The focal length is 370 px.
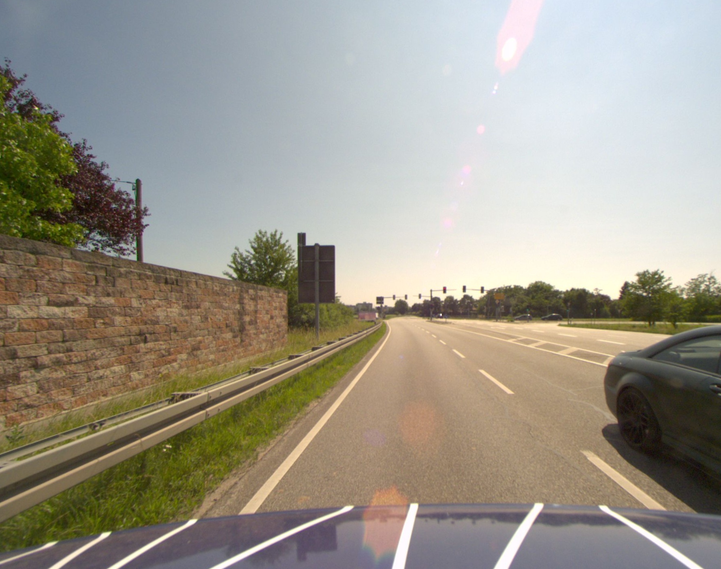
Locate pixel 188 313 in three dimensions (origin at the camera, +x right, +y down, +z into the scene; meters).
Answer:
(-3.47, 0.65, 8.31)

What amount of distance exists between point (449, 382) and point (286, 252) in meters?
19.3

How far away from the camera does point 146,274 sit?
7.12 meters

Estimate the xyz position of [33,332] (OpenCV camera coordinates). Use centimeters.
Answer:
(-383, 61, 505)

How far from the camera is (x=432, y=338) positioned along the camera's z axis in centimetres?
2367

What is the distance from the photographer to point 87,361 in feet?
18.9

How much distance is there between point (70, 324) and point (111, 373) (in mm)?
1042

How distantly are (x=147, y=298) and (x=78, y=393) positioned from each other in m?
1.98

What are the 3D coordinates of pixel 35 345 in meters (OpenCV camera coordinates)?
(-3.87, 0.78, 5.11)

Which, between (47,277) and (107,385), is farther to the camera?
(107,385)

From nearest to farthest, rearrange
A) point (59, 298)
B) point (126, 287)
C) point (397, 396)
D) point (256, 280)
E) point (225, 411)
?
point (225, 411) → point (59, 298) → point (126, 287) → point (397, 396) → point (256, 280)

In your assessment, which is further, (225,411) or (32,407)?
(32,407)

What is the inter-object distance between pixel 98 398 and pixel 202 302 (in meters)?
3.21

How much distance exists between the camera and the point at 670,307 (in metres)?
39.9

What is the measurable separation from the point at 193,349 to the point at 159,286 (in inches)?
66.3

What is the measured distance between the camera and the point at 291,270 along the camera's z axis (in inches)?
1038

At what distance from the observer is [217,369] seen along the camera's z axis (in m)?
9.30

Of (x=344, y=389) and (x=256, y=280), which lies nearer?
(x=344, y=389)

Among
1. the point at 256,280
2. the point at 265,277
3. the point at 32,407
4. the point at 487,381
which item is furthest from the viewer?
the point at 265,277

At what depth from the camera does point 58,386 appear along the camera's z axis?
5321 millimetres

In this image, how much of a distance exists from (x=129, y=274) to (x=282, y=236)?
66.8 feet

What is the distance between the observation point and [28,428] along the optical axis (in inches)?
194

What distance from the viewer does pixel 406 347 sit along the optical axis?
18134 millimetres
